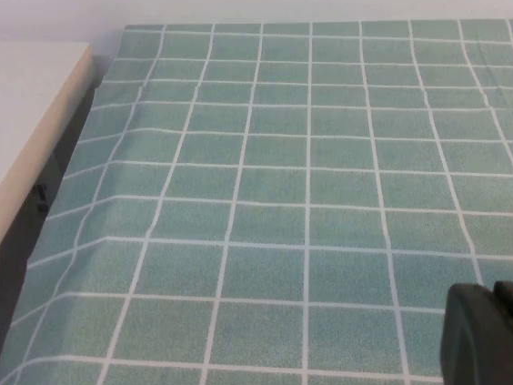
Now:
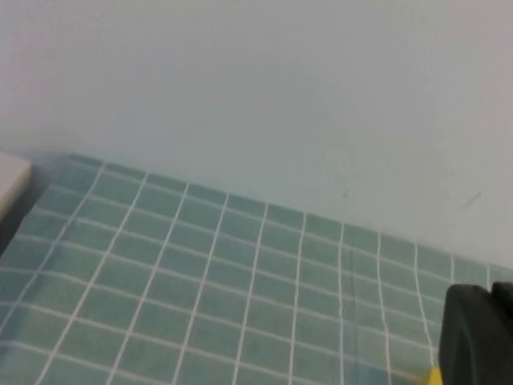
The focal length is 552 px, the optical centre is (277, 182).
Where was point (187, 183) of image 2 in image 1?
[261, 24]
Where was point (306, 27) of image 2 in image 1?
out of view
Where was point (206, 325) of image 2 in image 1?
[326, 144]
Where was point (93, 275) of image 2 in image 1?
[184, 124]
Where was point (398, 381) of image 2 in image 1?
out of view
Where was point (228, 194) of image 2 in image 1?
[311, 23]
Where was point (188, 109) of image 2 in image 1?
out of view
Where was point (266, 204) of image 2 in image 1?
[359, 22]
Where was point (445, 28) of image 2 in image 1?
out of view
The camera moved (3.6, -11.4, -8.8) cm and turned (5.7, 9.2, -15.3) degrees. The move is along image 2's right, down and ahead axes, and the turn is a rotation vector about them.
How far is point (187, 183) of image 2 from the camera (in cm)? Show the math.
Match in image 1: (261, 24)
Lens distortion: small
With the camera's turn undone = (261, 24) rotated by (-5.7, -9.2, 15.3) degrees = (208, 70)
Shift in y = 70 - 183 = -113 px
Pixels from centre = 70 - 182 = -112 px
Depth = (focal length * move down - pixels from centre * move ahead) / shift = (552 * (-11.4) - (-112) * (-8.8)) / (-113) = (-6292.8 - 985.6) / (-113) = -7278.4 / (-113) = 64.4 cm
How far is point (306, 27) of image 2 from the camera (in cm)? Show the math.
Match in image 1: out of view, so can't triangulate
Depth by eye ~ 53.3 cm
